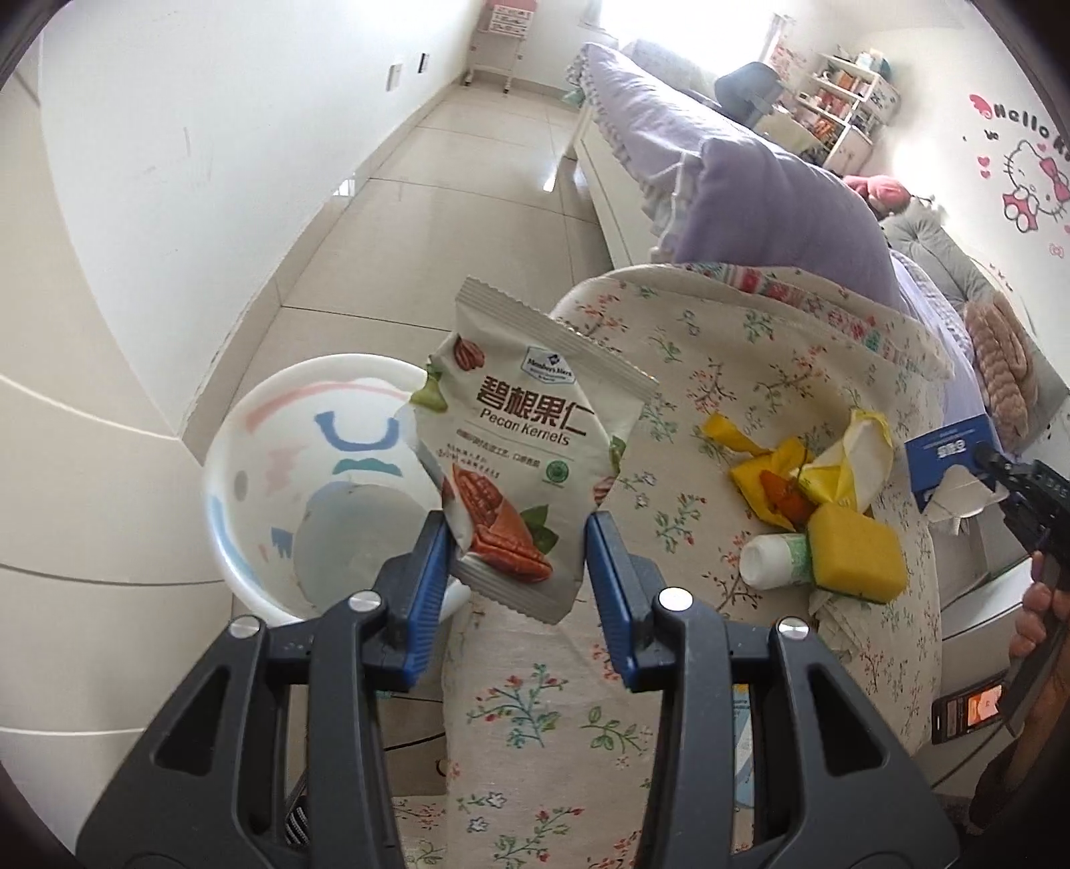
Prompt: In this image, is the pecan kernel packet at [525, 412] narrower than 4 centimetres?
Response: nope

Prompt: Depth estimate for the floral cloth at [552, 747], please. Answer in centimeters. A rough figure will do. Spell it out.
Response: sixteen centimetres

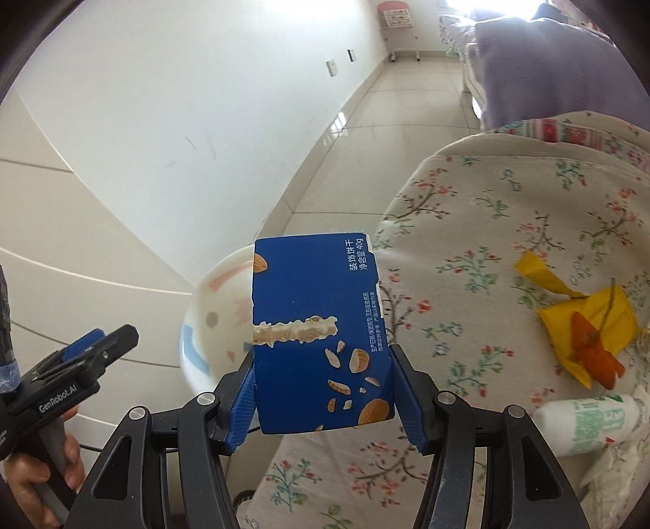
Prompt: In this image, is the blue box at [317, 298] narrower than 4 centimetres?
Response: nope

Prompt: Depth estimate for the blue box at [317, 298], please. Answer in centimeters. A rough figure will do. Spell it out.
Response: eleven centimetres

